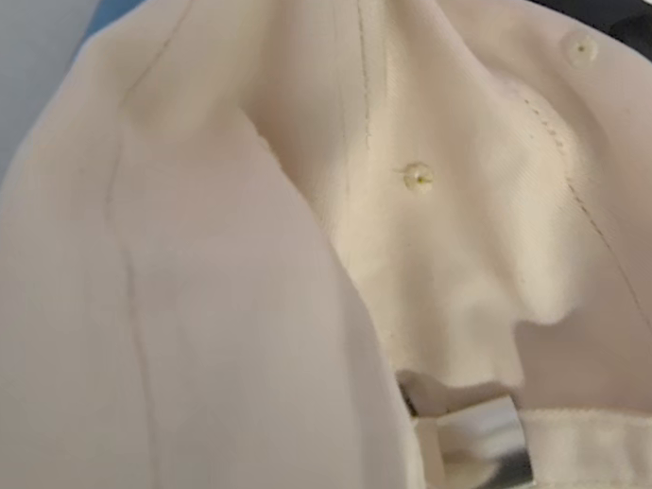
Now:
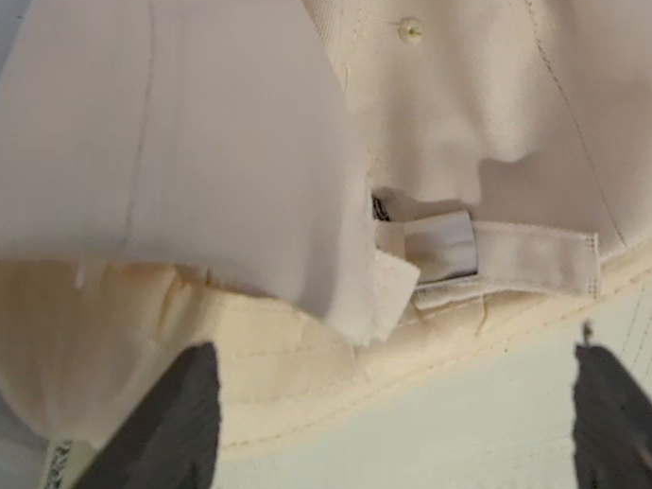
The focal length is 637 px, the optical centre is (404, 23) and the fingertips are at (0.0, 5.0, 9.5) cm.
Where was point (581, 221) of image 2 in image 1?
[648, 400]
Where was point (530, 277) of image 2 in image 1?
[596, 476]
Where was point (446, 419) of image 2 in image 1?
out of view
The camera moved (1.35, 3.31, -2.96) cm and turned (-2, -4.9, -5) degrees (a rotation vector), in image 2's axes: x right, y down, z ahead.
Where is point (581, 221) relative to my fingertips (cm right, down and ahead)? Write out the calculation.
Match in image 1: (648, 400)
Lens distortion: small
Corrected for the turn = (648, 400) rotated by (2, 4.9, 5) degrees = (673, 405)
Shift in y = 405 - 221 = 184 px
Pixels from centre = 405 - 23 = 382 px
Depth = (focal length * move down - pixels from centre * move ahead) / shift = (637 * 3.31 - 382 * (-2.96)) / 184 = (2108.47 - (-1130.72)) / 184 = 3239.19 / 184 = 17.6 cm
Right of the camera ≈ 4.9 cm
Down from the camera ≈ 5.1 cm
Offset = (right, down, depth) - fingertips = (4.9, 5.1, 17.6) - (0.0, 5.0, 9.5) = (4.9, 0.1, 8.1) cm
Would closing now pinch that exact spot? no
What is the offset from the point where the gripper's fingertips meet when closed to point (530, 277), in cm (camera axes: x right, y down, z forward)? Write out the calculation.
Match in image 1: (596, 476)
Lens distortion: small
Corrected for the turn = (596, 476) rotated by (2, 4.9, 5) degrees = (612, 472)
Shift in y = 472 - 277 = 195 px
Pixels from centre = 472 - 23 = 449 px
Depth = (focal length * move down - pixels from centre * move ahead) / shift = (637 * 3.31 - 449 * (-2.96)) / 195 = (2108.47 - (-1329.04)) / 195 = 3437.51 / 195 = 17.6 cm
Right of the camera ≈ 3.5 cm
Down from the camera ≈ 6.6 cm
Offset = (right, down, depth) - fingertips = (3.5, 6.6, 17.6) - (0.0, 5.0, 9.5) = (3.5, 1.6, 8.1) cm
Would closing now pinch that exact spot? no
